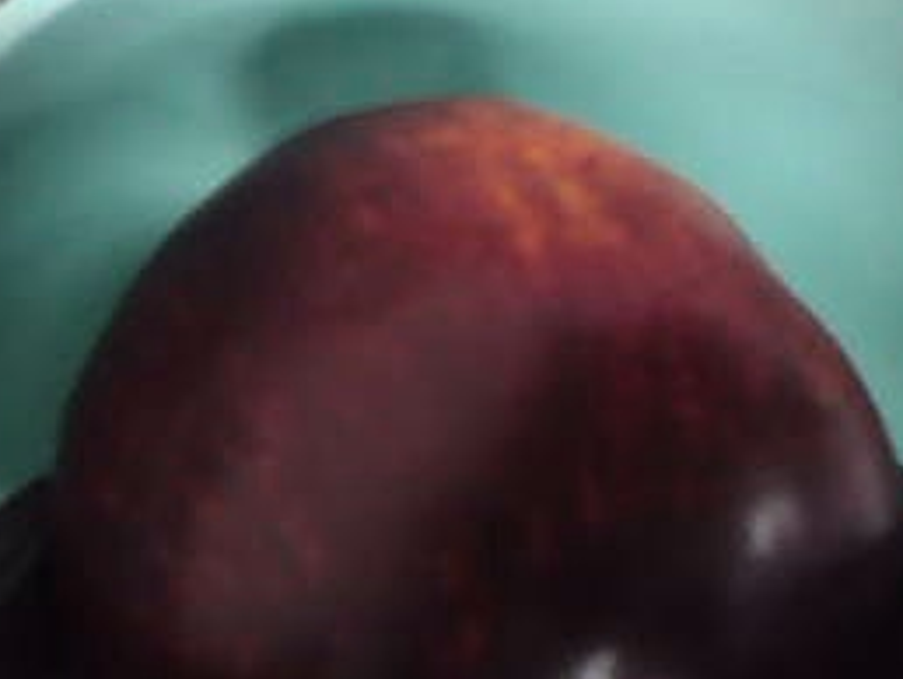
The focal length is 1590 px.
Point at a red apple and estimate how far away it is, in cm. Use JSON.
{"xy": [484, 505], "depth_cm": 9.3}
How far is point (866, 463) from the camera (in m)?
0.102
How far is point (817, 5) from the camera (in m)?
0.131
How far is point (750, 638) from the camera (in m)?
0.095
